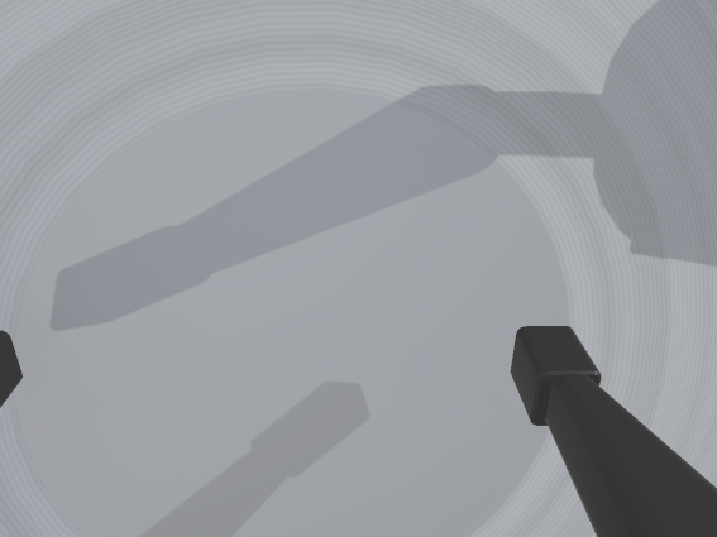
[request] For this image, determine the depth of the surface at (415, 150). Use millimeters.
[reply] The surface at (415, 150) sits about 132 millimeters away.
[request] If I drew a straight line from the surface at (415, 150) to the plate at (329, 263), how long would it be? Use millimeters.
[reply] roughly 31 millimeters
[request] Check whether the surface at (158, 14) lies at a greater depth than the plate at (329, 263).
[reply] Nope
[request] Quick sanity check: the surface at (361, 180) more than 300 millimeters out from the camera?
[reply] Nope
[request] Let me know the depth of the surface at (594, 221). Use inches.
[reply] Its depth is about 5.6 inches.
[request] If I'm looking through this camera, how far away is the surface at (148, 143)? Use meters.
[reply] Somewhere near 0.120 meters.
